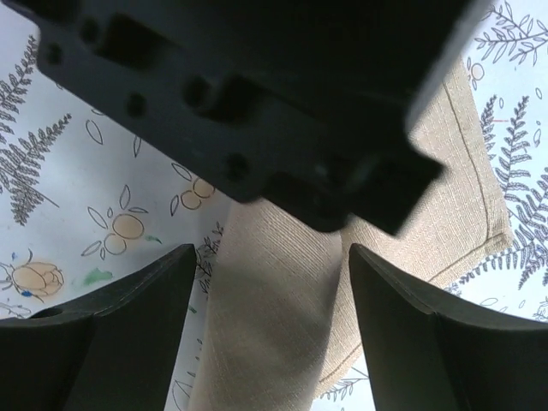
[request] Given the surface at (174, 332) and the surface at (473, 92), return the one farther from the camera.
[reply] The surface at (473, 92)
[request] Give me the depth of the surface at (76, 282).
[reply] ~14.7 cm
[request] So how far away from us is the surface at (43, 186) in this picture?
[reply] ~13.4 cm
